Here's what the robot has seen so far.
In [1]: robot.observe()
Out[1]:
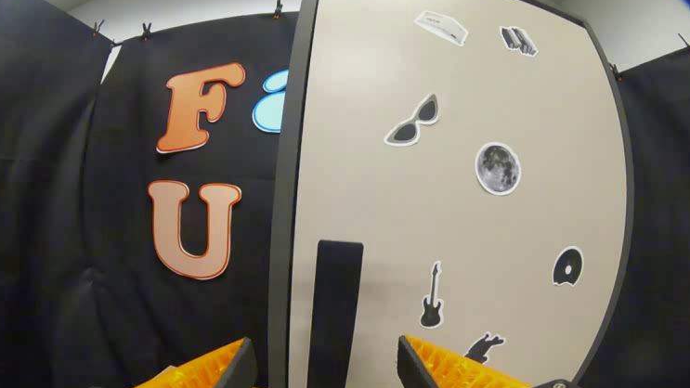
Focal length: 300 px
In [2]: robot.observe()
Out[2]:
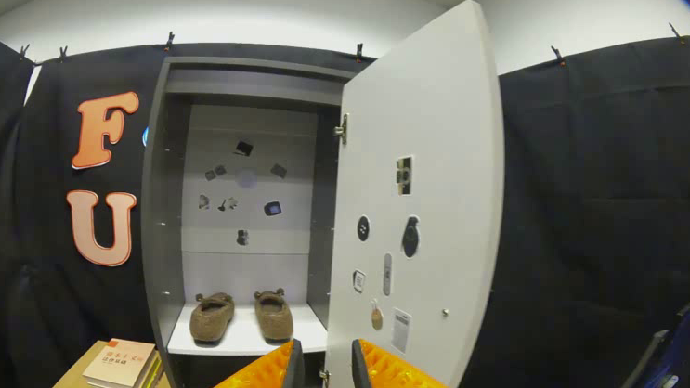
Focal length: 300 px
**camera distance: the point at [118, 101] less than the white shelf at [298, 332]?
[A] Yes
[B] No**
B

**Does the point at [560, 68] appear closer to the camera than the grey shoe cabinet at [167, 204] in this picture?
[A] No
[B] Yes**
A

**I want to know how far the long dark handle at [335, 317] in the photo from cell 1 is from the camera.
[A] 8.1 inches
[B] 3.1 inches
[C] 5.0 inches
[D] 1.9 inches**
A

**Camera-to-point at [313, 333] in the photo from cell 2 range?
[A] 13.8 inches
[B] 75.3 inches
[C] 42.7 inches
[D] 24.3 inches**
D

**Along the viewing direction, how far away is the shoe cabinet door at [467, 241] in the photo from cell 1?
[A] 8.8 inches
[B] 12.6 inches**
A

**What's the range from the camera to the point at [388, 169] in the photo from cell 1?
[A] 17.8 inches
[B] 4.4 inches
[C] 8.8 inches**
C

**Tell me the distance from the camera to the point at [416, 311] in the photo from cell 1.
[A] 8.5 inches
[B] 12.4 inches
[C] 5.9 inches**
A

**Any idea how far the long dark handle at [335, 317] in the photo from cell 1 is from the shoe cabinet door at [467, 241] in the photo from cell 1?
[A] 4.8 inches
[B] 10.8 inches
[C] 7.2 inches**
A

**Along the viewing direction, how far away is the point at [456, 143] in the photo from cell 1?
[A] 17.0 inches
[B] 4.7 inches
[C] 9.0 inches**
C

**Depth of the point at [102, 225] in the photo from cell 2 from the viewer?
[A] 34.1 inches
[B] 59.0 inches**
A

